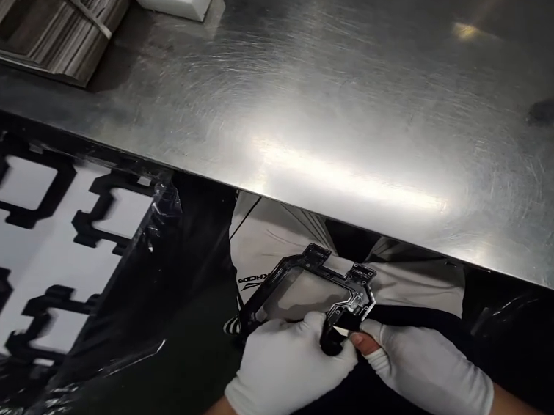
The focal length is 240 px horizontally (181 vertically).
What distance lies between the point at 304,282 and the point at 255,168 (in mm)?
245

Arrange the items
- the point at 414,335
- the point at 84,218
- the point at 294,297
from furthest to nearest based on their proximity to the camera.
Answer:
the point at 84,218 > the point at 294,297 > the point at 414,335

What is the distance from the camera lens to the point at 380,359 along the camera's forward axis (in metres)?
0.211

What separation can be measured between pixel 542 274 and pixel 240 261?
0.396 m

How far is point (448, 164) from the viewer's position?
0.212 meters

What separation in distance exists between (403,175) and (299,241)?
8.64 inches

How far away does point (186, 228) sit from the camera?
0.387 metres

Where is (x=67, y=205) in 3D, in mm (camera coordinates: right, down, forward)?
(-355, 0, 525)

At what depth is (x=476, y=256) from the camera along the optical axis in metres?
0.198

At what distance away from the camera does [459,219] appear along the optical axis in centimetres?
20.3

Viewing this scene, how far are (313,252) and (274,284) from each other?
77 mm

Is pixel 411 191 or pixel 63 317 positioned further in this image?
pixel 63 317

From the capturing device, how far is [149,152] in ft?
0.906

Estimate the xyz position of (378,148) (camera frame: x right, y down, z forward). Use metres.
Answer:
(0.101, -0.077, 0.227)

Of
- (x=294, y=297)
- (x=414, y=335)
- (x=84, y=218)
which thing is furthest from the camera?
(x=84, y=218)

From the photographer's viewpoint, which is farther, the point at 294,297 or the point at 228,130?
the point at 294,297

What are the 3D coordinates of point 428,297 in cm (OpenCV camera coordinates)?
(24.2, 19.2, 32.8)

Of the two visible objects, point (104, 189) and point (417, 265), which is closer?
point (417, 265)

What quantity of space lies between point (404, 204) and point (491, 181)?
96 millimetres

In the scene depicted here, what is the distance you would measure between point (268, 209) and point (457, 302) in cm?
39.1

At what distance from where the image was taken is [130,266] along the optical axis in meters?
0.401

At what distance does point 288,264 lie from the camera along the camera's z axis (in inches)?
12.60

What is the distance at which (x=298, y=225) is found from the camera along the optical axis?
39.2 centimetres
